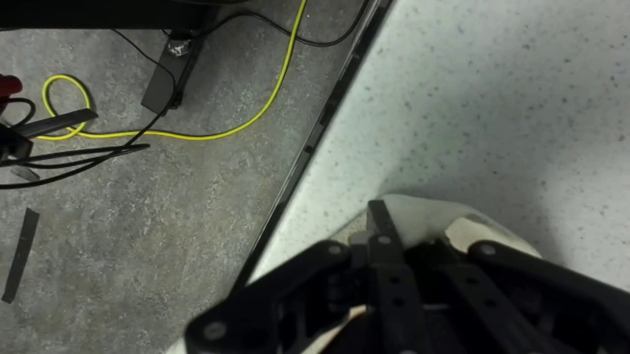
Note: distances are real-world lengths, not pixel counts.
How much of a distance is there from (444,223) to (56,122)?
45.2 centimetres

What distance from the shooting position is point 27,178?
4.020 ft

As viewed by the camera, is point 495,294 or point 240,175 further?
point 240,175

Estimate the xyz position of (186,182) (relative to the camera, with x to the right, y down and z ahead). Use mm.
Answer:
(-421, 16, 1173)

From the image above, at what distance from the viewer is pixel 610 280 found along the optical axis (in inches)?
7.31

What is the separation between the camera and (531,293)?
0.107m

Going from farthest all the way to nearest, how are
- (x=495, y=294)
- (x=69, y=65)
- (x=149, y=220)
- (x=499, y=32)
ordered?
(x=149, y=220) > (x=69, y=65) > (x=499, y=32) > (x=495, y=294)

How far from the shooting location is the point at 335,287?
0.397ft

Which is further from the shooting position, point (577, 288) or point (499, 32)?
point (499, 32)

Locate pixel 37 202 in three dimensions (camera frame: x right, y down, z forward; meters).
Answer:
(-0.973, 0.088, 1.262)

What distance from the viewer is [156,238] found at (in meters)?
1.264

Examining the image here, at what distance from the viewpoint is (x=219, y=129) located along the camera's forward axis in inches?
43.13

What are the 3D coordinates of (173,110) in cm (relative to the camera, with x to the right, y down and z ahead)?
(-42.8, -20.1, 108.6)

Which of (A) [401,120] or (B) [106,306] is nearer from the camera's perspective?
(A) [401,120]

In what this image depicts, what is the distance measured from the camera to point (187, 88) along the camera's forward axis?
3.469ft

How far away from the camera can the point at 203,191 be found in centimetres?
117.9

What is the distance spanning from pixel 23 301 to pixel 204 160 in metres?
1.016

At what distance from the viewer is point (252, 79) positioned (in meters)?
1.031

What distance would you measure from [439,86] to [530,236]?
0.090 m

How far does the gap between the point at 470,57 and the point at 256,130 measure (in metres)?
0.971

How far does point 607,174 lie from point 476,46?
8.7cm

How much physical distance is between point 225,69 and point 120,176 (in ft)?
1.699

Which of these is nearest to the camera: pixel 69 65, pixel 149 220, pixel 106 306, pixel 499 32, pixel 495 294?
pixel 495 294
